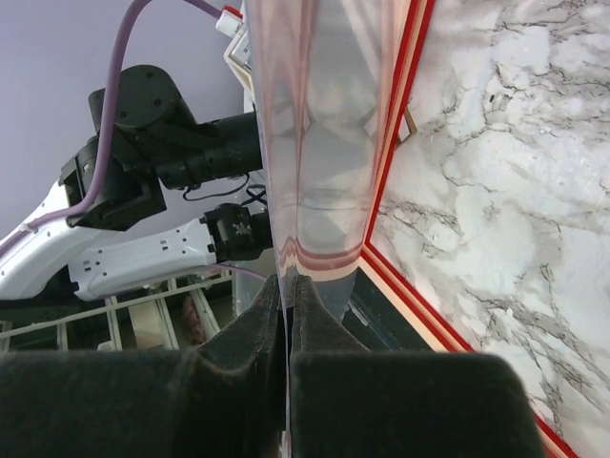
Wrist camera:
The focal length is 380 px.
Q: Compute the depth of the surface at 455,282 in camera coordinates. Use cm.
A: 35.6 centimeters
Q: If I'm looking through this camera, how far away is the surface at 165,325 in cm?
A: 276.0 centimeters
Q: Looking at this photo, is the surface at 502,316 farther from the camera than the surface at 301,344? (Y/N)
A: Y
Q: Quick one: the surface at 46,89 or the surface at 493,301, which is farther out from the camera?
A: The surface at 46,89
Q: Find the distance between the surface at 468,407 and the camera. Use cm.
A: 3.0 centimeters
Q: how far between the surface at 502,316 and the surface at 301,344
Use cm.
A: 29.7 centimeters
